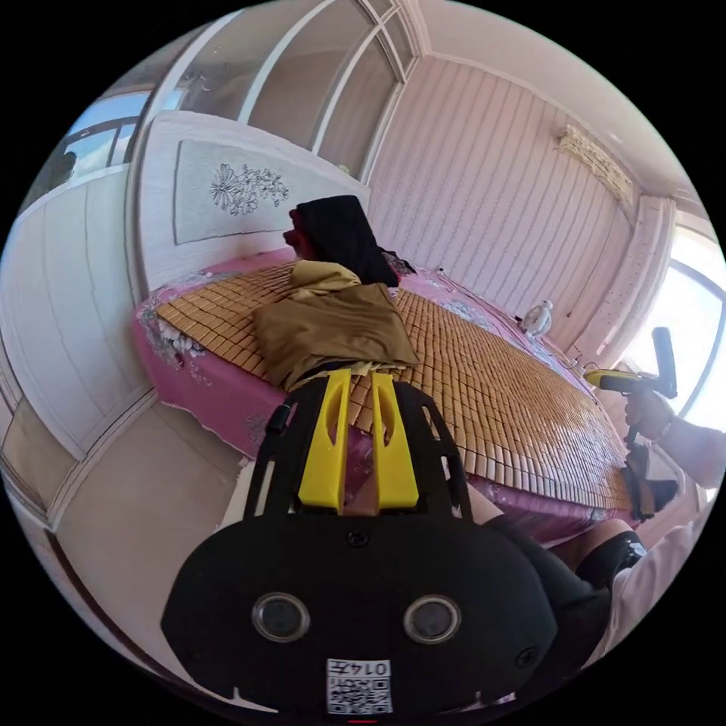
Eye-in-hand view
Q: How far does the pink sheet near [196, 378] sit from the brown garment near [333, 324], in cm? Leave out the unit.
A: 34.3
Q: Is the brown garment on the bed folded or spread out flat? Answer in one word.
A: Folded
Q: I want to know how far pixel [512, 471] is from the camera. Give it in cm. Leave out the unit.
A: 33.3
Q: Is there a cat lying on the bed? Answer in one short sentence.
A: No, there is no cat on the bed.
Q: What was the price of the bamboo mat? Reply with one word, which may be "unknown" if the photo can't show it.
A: Unknown
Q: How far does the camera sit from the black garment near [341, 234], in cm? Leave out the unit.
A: 52.7
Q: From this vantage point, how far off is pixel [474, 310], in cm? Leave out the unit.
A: 123.2
